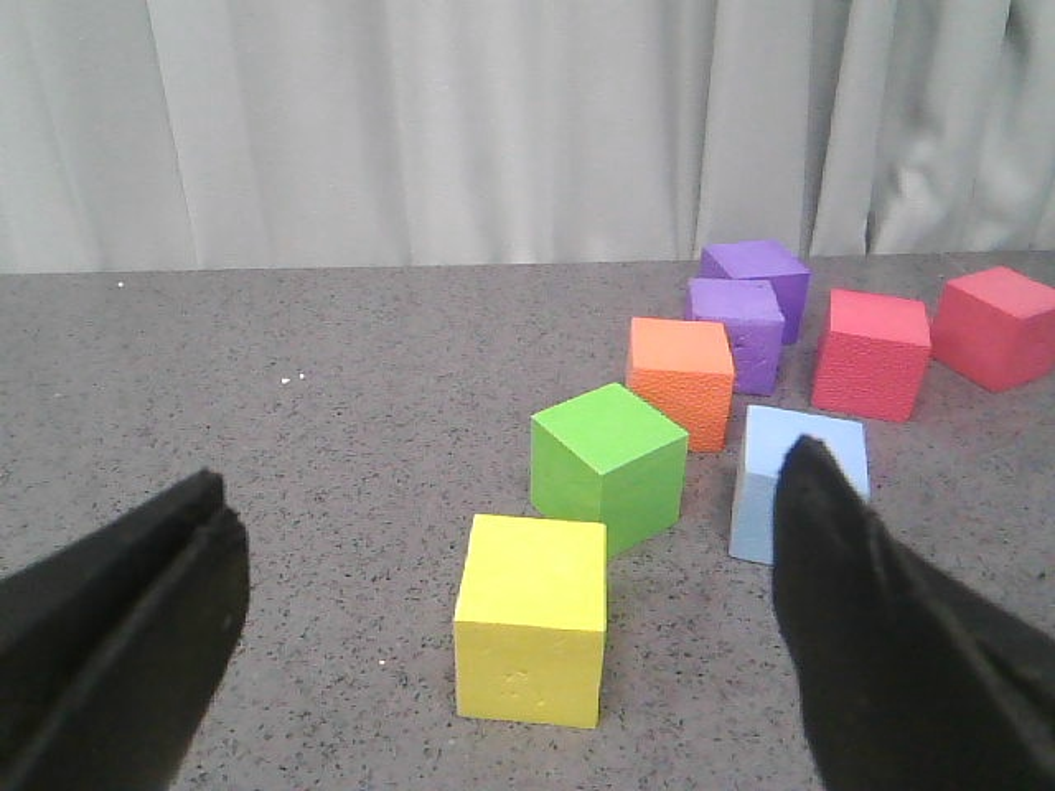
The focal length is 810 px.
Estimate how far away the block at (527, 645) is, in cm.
33.5
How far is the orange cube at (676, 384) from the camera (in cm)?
47.4
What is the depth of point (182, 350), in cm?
60.4
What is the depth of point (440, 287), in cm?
69.8
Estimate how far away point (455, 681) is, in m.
0.339
